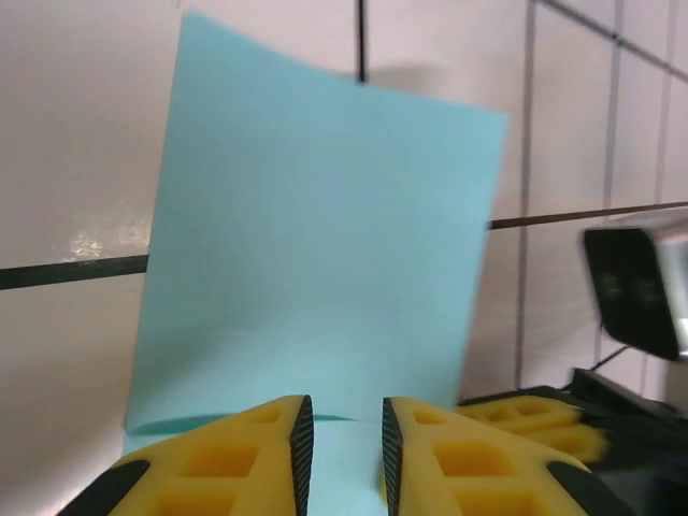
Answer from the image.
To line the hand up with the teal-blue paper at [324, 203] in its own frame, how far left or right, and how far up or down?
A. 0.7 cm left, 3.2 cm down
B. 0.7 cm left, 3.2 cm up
B. 0.7 cm left, 3.2 cm up

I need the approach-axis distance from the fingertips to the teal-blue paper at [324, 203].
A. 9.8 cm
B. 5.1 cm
B. 5.1 cm

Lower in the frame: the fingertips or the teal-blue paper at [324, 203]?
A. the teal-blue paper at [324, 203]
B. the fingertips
B. the fingertips

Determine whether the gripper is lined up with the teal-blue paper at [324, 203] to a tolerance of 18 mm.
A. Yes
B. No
B. No

